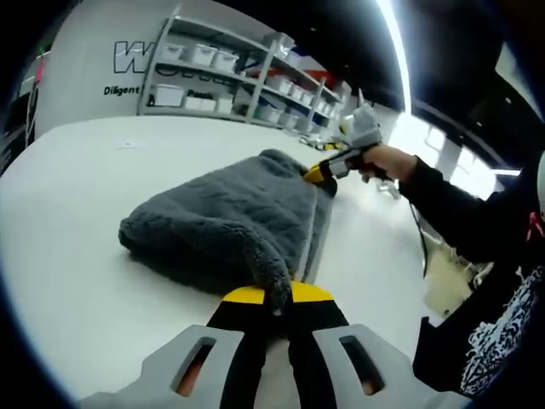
1. Looking at this photo, what's the depth of the spot at pixel <323, 103>? [m]
It's 3.56 metres away.
2. Of the spot at pixel <203, 245> and the spot at pixel <338, 108>, which lies nearer to the camera?
The nearer one is the spot at pixel <203, 245>.
3. Can you tell how far the spot at pixel <241, 106> is from the camera? [m]
Depth: 2.86 metres.
4. Work out how far the spot at pixel <338, 108> is from the spot at pixel <283, 239>. [m]
About 5.30 metres.
5. Which is more close to camera, the spot at pixel <180, 82> or the spot at pixel <337, 245>?
the spot at pixel <337, 245>
6. I want to know how far the spot at pixel <180, 82> is from the spot at pixel <203, 245>. [m]
About 2.82 metres.
